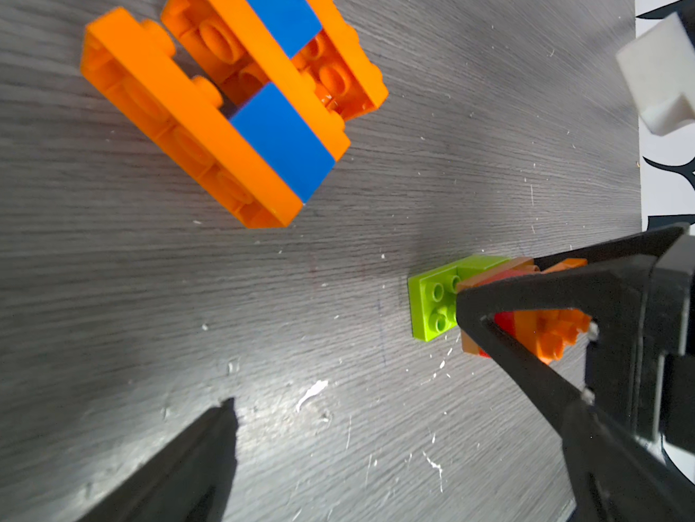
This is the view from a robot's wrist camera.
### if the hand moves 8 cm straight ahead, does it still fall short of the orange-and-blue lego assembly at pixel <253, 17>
no

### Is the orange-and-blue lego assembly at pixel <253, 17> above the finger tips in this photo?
Yes.

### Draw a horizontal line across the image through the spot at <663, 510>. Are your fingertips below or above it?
Above.

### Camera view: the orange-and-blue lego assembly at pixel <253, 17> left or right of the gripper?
Left.

